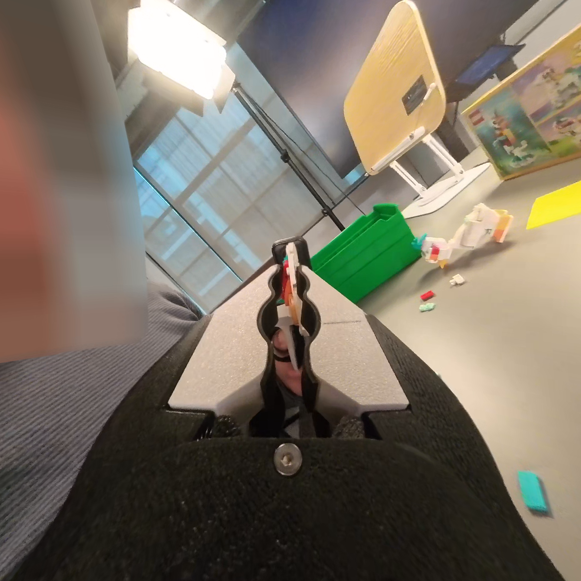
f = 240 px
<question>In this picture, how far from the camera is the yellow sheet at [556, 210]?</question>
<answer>The estimated depth of the yellow sheet at [556, 210] from the camera is 0.28 m.</answer>
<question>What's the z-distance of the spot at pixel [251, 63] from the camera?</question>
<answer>The camera is separated from the spot at pixel [251, 63] by 2.63 m.</answer>
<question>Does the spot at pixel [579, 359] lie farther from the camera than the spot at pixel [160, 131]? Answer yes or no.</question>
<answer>no</answer>
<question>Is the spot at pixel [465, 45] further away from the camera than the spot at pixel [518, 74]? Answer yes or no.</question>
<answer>yes</answer>
